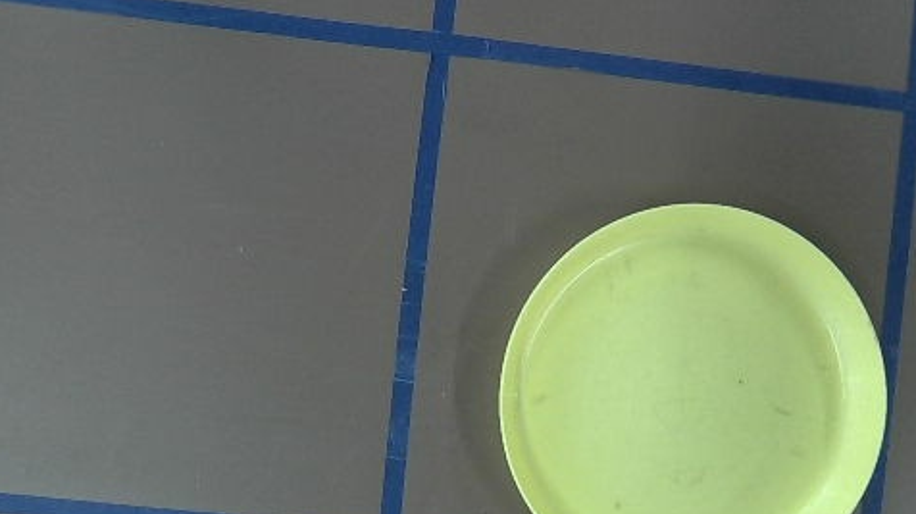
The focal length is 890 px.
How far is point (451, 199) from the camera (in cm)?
42.2
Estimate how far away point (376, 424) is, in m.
0.424
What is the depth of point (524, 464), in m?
0.418
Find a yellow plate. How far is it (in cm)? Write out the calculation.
Location: (693, 374)
Opposite edges: (501, 401), (884, 401)
Span in pixels = 884 − 501 = 383 px
Real span ≈ 18.3 cm
Distance = focal length × real span ÷ span in pixels = 890 × 18.3 ÷ 383 = 42.5 cm
